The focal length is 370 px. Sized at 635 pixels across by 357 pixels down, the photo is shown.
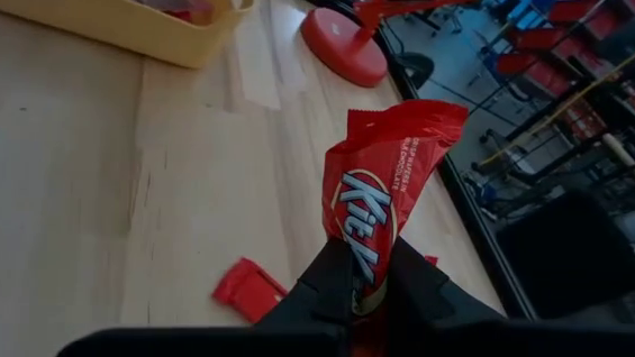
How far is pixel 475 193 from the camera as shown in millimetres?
2436

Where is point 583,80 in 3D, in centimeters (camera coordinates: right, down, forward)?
(205.5, -75.8, 279.9)

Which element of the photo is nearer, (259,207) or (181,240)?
(181,240)

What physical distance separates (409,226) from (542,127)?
3388 mm

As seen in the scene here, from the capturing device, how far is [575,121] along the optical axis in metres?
2.823

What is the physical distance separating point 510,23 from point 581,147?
6.386ft

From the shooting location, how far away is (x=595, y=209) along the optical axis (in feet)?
6.815

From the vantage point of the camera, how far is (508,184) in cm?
294.8

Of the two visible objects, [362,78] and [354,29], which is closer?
[362,78]

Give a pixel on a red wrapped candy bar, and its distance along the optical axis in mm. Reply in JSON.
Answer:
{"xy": [386, 190], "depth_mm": 91}

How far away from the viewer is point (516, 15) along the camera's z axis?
390.3 centimetres

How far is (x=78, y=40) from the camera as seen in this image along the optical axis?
0.940 feet

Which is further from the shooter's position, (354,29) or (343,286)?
(354,29)

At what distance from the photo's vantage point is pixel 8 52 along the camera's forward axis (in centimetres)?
24.7

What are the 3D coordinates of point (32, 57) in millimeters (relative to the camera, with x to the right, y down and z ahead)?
(-197, -83, 254)

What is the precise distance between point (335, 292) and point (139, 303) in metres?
0.171

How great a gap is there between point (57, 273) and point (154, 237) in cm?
5.3

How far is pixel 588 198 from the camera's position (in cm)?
213.7
